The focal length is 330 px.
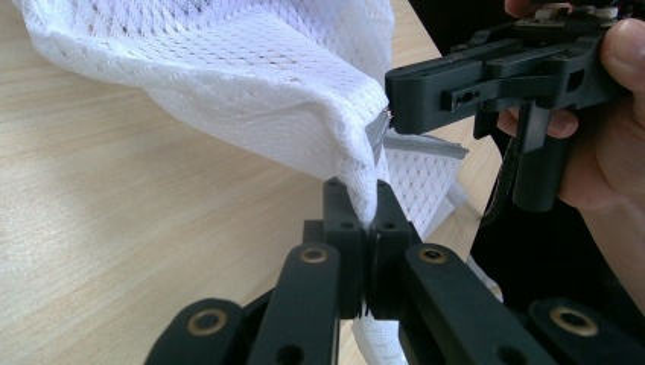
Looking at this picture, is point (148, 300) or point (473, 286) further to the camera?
point (148, 300)

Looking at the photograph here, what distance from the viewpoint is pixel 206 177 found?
15.8 cm

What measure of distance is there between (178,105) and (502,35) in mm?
170

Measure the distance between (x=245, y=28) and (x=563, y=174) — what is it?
20.5 cm

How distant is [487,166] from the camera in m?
0.50

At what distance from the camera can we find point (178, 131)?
157 millimetres

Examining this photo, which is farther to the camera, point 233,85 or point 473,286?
point 233,85

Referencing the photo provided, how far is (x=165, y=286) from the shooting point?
127 mm

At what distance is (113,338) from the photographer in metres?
0.11

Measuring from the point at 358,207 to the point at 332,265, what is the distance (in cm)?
2.3

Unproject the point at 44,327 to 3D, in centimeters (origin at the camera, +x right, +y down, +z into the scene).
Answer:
(-8.4, 4.4, 10.0)

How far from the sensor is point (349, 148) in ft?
0.29

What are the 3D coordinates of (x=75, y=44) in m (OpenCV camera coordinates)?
(-0.070, -0.039, 0.092)

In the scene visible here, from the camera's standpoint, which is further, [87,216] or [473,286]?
[87,216]

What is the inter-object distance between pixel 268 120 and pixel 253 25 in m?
0.10

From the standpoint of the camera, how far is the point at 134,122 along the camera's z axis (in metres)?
0.14

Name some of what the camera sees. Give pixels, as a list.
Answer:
- grey zipper [378,140]

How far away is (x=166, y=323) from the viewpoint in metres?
0.12
